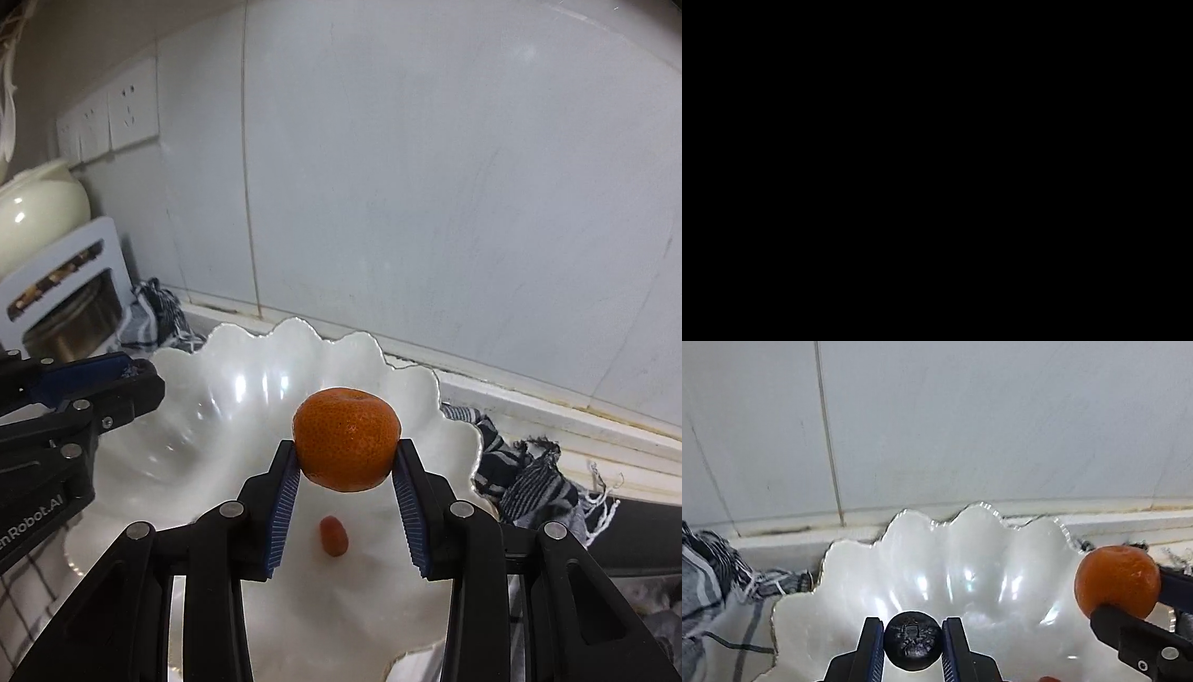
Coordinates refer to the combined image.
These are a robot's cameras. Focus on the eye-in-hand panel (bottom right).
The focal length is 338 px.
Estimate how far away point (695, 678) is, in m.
0.208
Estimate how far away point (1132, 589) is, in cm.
12.5
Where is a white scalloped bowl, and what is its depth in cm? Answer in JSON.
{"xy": [971, 552], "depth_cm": 27.7}
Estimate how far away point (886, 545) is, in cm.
25.8
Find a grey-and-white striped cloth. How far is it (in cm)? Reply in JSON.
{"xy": [695, 585], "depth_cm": 24.3}
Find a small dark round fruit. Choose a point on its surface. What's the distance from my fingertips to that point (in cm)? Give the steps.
Where the fingertips would meet: pixel (911, 629), depth ≈ 13.1 cm
Small dark round fruit: pixel (913, 641), depth ≈ 11.1 cm
Forward = object depth − fingertip depth = 11.1 − 13.1 = -2.0 cm
Right of the fingertips ≈ 0.1 cm
Down from the fingertips ≈ -0.1 cm
Distance = √(forward² + right² + down²) = √((-2.0)² + 0.1² + (-0.1)²) = 2.0 cm
